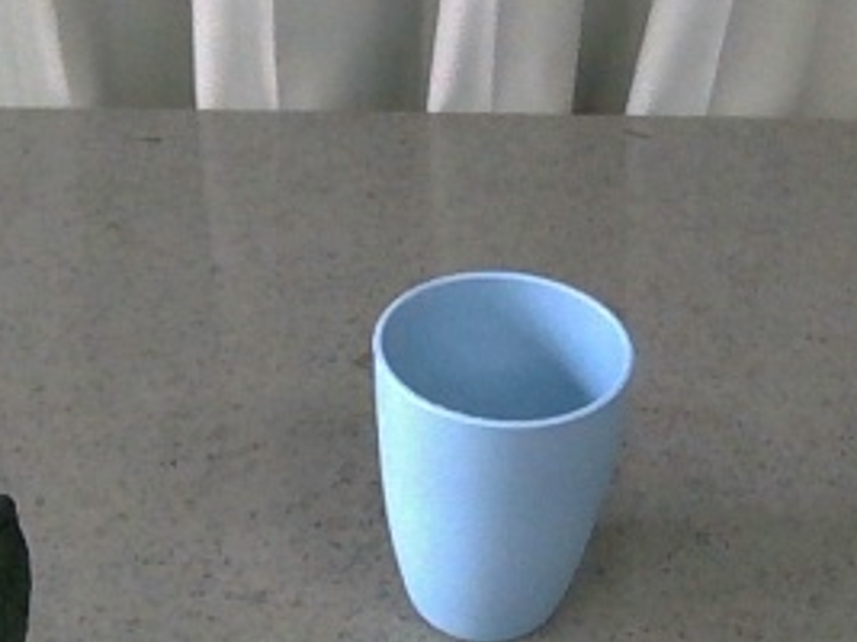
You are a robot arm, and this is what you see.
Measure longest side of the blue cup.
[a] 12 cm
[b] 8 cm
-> [a] 12 cm
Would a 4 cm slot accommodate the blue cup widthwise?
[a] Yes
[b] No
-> [b] No
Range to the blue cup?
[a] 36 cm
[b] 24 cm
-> [a] 36 cm
